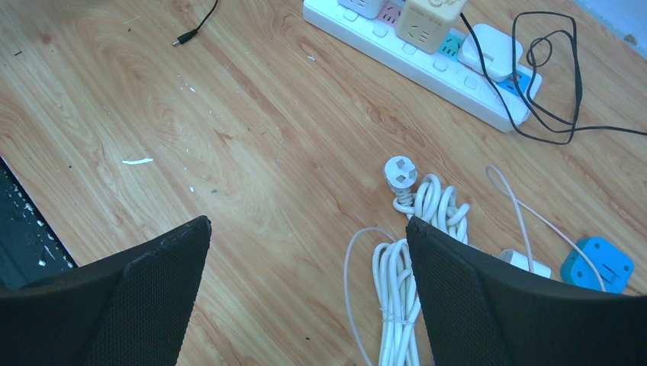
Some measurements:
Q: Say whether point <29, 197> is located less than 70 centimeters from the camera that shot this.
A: yep
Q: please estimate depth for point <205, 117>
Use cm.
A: approximately 39.0 centimeters
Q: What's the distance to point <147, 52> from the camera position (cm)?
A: approximately 41.0 centimeters
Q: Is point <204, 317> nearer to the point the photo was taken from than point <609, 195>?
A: yep
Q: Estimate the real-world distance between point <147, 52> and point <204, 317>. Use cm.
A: approximately 32.6 centimeters
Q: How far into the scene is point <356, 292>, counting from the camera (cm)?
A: approximately 34.6 centimeters
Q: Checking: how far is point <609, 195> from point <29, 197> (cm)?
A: approximately 66.7 centimeters
